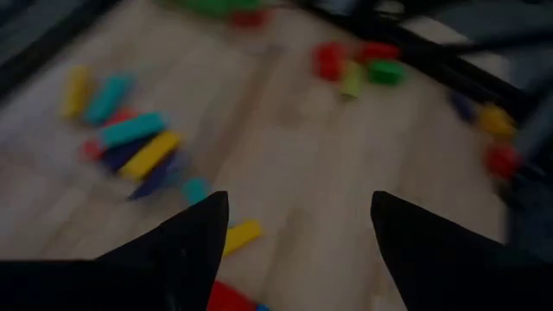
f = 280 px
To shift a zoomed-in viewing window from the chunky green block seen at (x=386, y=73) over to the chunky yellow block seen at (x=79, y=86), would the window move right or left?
Left.
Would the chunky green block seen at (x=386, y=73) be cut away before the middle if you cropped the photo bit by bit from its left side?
No.
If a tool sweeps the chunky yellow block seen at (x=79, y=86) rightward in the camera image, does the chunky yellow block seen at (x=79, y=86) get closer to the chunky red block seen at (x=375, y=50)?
Yes.
